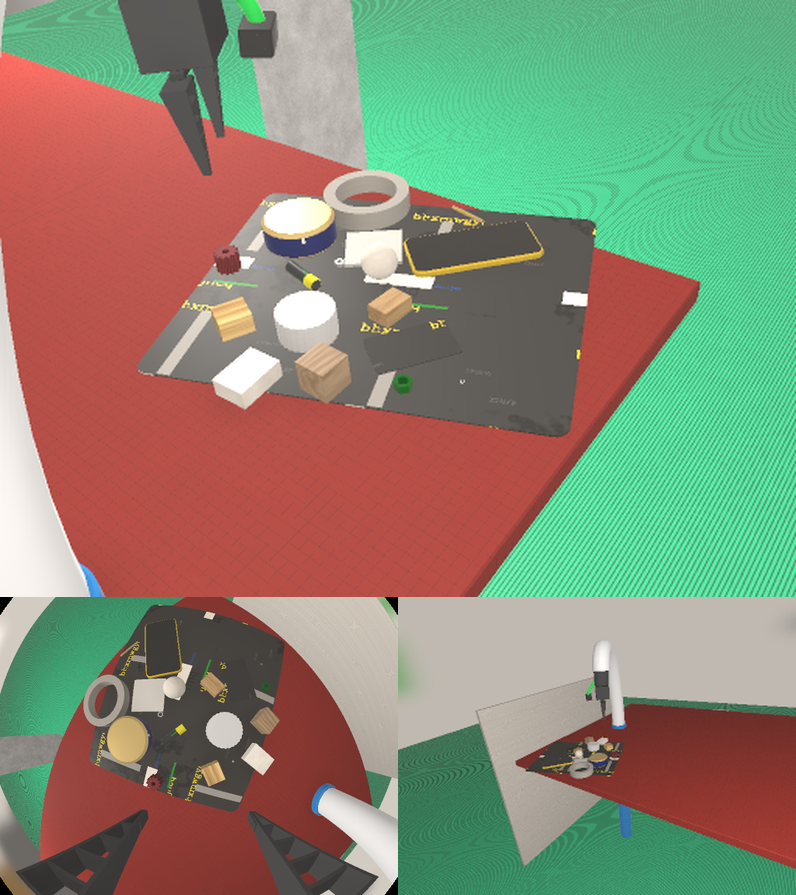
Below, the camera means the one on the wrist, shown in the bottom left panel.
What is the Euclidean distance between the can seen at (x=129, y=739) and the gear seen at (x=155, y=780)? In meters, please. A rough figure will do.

0.09 m.

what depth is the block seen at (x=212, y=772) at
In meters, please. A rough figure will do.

0.25 m.

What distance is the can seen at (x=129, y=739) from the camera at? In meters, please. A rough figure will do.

0.23 m.

